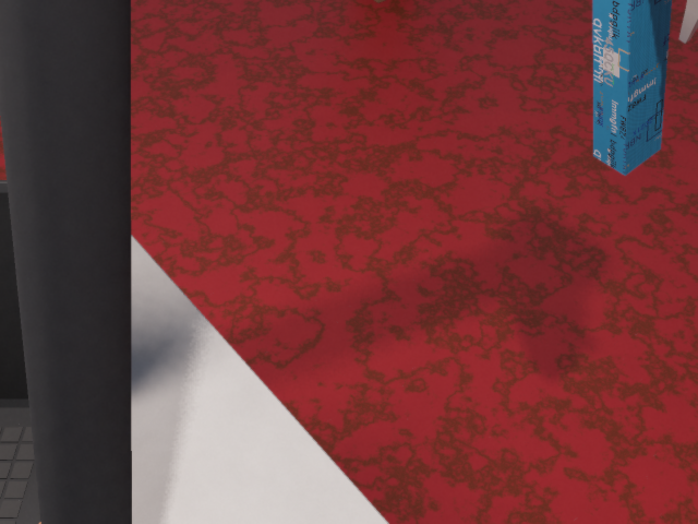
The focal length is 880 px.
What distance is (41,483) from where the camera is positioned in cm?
49.1

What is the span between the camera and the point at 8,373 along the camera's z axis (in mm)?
803

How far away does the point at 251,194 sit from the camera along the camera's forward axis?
79.92 inches

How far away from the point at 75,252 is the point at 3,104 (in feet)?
0.232

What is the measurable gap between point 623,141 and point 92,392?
0.484 m

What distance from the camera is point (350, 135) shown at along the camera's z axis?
2204mm

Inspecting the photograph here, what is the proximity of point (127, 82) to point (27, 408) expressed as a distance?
53.8 centimetres

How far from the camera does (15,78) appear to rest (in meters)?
0.342

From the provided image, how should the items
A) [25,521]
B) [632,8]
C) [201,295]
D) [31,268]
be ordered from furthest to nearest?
[201,295] > [25,521] > [632,8] > [31,268]

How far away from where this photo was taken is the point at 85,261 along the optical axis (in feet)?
1.291

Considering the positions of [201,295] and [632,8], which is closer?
[632,8]

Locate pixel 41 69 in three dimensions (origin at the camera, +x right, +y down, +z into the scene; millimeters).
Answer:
(-118, -74, 336)

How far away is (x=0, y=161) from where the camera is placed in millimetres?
2121

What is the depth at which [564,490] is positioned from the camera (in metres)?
1.460

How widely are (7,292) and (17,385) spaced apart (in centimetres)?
9.3

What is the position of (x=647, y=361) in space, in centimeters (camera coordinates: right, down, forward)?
(56.6, 18.9, 166.6)

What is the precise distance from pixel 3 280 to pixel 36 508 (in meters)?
0.198

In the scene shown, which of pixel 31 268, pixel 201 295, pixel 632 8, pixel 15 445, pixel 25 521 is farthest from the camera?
pixel 201 295

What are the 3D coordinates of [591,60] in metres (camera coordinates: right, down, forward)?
(0.685, -0.568, 2.478)

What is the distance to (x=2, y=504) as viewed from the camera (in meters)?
0.740

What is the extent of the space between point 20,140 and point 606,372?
4.760 feet

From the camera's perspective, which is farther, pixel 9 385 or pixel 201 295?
pixel 201 295
